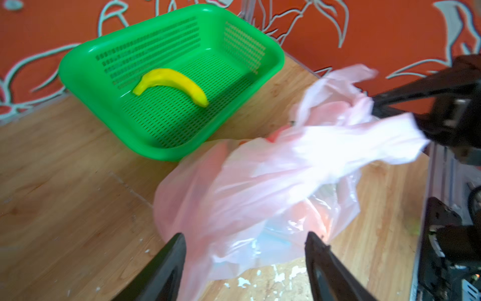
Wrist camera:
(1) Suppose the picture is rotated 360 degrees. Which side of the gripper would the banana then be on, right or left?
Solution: Left.
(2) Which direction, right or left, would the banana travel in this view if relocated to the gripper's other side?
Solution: Right.
